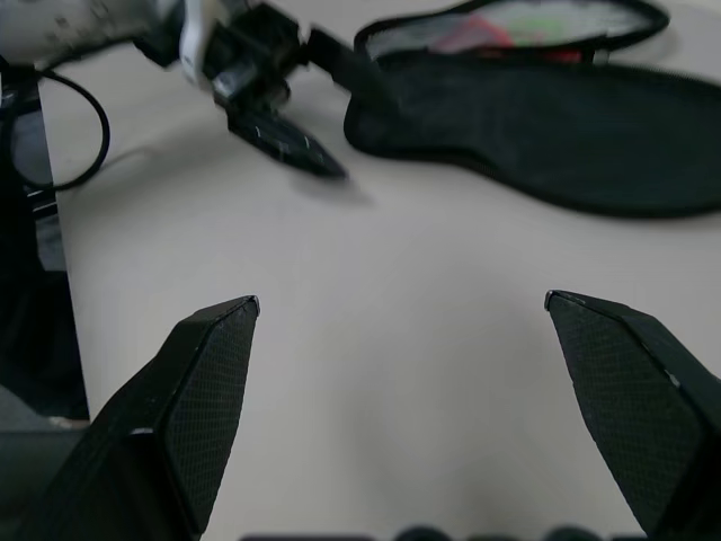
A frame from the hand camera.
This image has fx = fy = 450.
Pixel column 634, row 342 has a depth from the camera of 72 millimetres.
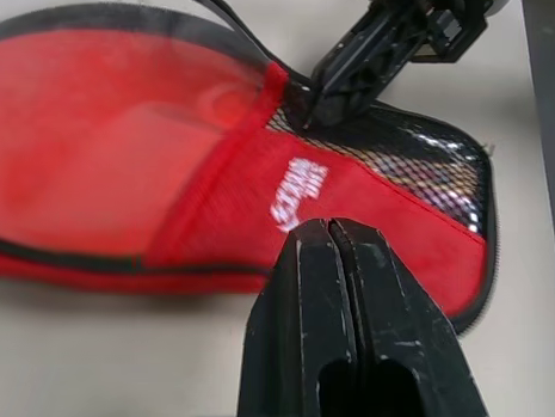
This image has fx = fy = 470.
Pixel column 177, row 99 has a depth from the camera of 213 millimetres.
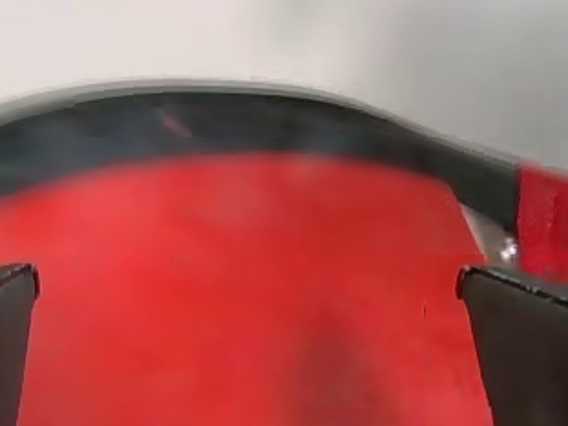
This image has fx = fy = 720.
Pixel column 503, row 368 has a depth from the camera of 98 millimetres.
